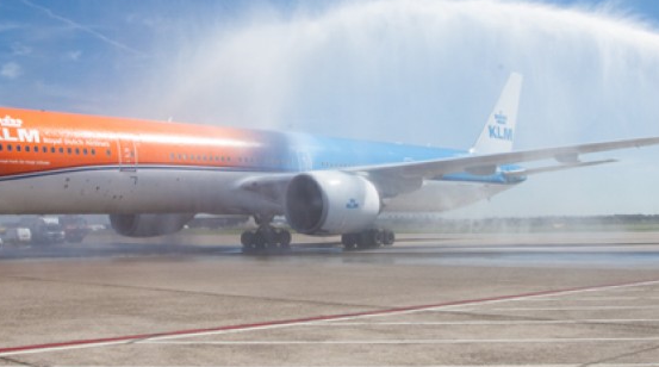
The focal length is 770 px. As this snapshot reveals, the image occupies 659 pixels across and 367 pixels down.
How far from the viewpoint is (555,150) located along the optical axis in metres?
25.5

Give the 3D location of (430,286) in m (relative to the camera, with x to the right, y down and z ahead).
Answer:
(1.62, 1.65, 12.54)

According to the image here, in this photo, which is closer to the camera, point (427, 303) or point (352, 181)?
point (427, 303)

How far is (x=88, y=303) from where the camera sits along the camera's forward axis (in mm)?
10164

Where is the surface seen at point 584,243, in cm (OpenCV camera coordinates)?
(1129, 265, 3476)

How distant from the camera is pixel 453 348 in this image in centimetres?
668

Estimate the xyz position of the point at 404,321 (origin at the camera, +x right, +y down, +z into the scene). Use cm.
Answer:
(80, 148, 839)

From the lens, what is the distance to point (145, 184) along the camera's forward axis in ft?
76.7

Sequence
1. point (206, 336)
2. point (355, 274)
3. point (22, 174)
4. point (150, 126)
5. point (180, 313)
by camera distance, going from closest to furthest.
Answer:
1. point (206, 336)
2. point (180, 313)
3. point (355, 274)
4. point (22, 174)
5. point (150, 126)

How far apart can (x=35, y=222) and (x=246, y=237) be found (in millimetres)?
28970

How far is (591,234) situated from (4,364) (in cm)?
5481

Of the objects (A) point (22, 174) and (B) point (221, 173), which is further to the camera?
(B) point (221, 173)

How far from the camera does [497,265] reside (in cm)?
1814

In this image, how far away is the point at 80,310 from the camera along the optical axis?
30.8 ft

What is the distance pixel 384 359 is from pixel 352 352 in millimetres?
401

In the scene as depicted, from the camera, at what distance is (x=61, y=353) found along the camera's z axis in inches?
253

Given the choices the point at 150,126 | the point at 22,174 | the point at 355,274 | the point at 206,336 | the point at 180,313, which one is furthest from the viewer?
the point at 150,126

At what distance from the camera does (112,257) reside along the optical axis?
892 inches

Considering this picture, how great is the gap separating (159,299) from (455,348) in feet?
17.2

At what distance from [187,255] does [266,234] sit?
4.77m

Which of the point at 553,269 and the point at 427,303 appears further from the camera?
the point at 553,269

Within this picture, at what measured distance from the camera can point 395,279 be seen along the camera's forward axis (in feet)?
45.8

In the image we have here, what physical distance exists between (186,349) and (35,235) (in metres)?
48.0
